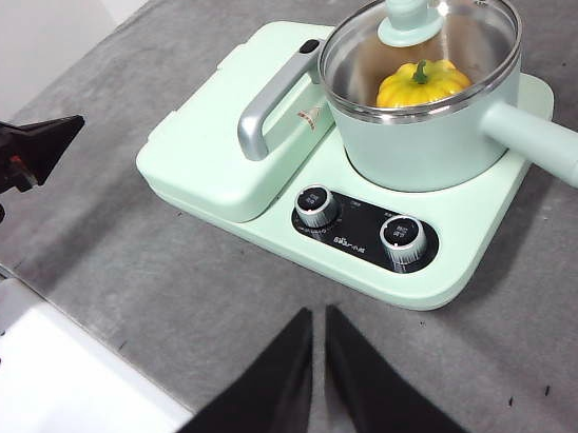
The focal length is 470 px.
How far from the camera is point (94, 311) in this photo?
0.513 meters

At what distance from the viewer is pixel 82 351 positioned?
1.590ft

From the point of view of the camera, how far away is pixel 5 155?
48.4cm

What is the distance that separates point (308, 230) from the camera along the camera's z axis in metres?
0.407

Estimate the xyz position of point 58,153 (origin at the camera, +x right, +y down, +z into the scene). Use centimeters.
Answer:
(-24.7, -6.8, 52.7)

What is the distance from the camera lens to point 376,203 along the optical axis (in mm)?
403

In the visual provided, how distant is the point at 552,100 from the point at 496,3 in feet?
0.349

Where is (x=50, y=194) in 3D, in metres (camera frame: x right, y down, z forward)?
(-0.324, -0.030, 0.671)

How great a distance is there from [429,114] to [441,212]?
0.286 ft

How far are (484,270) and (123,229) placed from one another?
15.91 inches

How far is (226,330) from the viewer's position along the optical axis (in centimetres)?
44.4

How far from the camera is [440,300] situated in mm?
342

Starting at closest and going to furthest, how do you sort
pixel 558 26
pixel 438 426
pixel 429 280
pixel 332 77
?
pixel 438 426
pixel 429 280
pixel 332 77
pixel 558 26

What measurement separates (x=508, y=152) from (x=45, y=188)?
0.599 m

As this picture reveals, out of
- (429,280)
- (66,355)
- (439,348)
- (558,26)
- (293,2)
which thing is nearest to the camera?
(429,280)

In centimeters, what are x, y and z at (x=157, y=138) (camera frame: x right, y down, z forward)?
(-13.8, -8.2, 50.9)

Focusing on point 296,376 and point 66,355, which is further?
point 66,355

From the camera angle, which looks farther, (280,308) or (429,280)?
(280,308)

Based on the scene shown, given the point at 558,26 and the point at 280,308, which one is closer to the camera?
the point at 280,308

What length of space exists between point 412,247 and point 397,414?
0.283 metres

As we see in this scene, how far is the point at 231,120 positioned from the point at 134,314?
219 millimetres

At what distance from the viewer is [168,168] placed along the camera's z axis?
1.554ft

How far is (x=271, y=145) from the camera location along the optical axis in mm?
435
